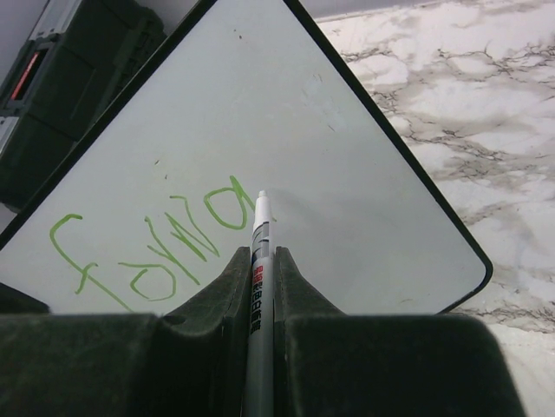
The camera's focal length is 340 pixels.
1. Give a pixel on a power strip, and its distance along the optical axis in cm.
power strip not visible
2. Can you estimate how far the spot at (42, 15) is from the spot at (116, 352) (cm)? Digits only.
79
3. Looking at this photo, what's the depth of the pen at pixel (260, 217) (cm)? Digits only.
16
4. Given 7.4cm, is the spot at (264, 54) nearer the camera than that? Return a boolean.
false
